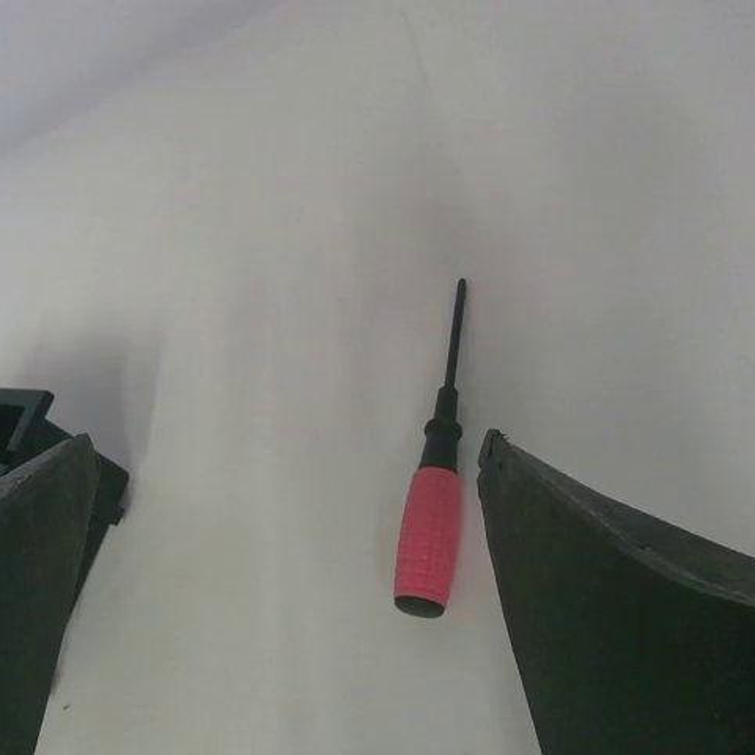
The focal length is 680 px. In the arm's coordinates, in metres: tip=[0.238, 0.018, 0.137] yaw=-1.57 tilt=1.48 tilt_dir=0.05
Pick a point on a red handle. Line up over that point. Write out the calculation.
Red handle: pixel (428, 534)
Where the gripper would land: (441, 587)
Gap right in the picture ~ -0.002 m
Gap up in the picture ~ 0.019 m
Picture right, in the arm's axes = (cos(yaw), sin(yaw)) = (cos(-1.57), sin(-1.57)) = (0.001, -1.000)
Picture up, in the arm's axes = (-sin(yaw), cos(yaw)) = (1.000, 0.001)
Move = gap right * picture right + gap up * picture up = -0.002 * (0.001, -1.000) + 0.019 * (1.000, 0.001) = (0.019, 0.002) m
Goal = tip + move = (0.238, 0.018) + (0.019, 0.002) = (0.257, 0.020) m
Distance to move = sqrt(0.019**2 + 0.002**2) = 0.019 m
Lined up before moving (within 0.02 m)? 0.019 < 0.02, so yes
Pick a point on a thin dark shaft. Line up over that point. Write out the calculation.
Thin dark shaft: pixel (456, 326)
Where the gripper would land: (441, 587)
Gap right in the picture ~ 0.017 m
Gap up in the picture ~ 0.116 m
Picture right, in the arm's axes = (cos(yaw), sin(yaw)) = (cos(-1.57), sin(-1.57)) = (0.001, -1.000)
Picture up, in the arm's axes = (-sin(yaw), cos(yaw)) = (1.000, 0.001)
Move = gap right * picture right + gap up * picture up = 0.017 * (0.001, -1.000) + 0.116 * (1.000, 0.001) = (0.116, -0.017) m
Goal = tip + move = (0.238, 0.018) + (0.116, -0.017) = (0.354, 0.001) m
Distance to move = sqrt(0.116**2 + (-0.017)**2) = 0.117 m
Lined up before moving (within 0.02 m)? 0.117 >= 0.02, so no
